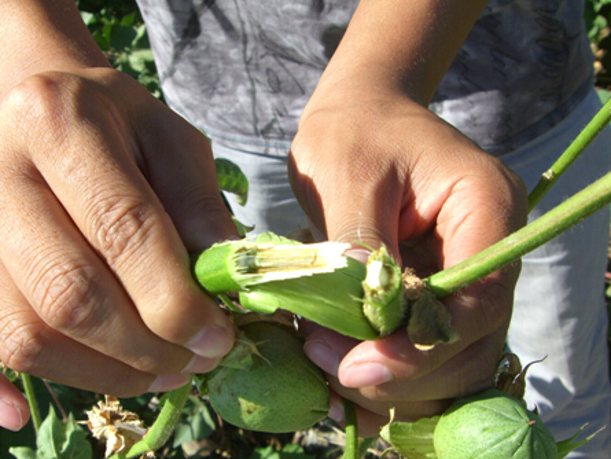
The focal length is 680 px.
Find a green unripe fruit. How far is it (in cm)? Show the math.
Location: (271, 385)
Opposite edges: (208, 389), (324, 381)
Apparent size = sqrt((324 - 208)^2 + (389 - 381)^2) = 116 px
True size ≈ 3.3 cm
Distance = focal length * true size / apparent size = 680 * 3.3 / 116 = 19.3 cm
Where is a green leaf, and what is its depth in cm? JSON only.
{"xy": [54, 455], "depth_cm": 24.2}
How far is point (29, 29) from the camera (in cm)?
20.1
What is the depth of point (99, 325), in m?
0.166
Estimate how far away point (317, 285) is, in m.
0.162
